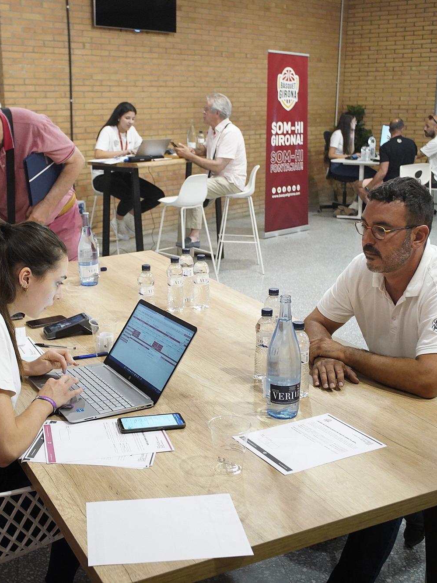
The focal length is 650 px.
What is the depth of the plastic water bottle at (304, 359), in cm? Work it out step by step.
Edges: (299, 320), (307, 396)
Actual span: about 21.6 cm
Span in pixels = sqrt((307 - 299)^2 + (396 - 320)^2) = 76 px
Depth = focal length * actual span / span in pixels = 650 * 21.6 / 76 = 184.7 cm
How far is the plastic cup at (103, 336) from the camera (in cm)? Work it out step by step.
Edges: (103, 316), (103, 352)
Actual span: about 12.7 cm
Span in pixels = 352 - 316 = 36 px
Depth = focal length * actual span / span in pixels = 650 * 12.7 / 36 = 229.3 cm
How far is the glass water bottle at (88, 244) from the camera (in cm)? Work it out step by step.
Edges: (85, 212), (88, 285)
Actual span: about 33.5 cm
Span in pixels = sqrt((88 - 85)^2 + (285 - 212)^2) = 73 px
Depth = focal length * actual span / span in pixels = 650 * 33.5 / 73 = 298.3 cm
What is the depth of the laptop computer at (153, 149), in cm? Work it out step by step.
Edges: (135, 153), (170, 140)
Actual span: about 36.6 cm
Span in pixels = sqrt((170 - 135)^2 + (153 - 140)^2) = 37 px
Depth = focal length * actual span / span in pixels = 650 * 36.6 / 37 = 643.0 cm
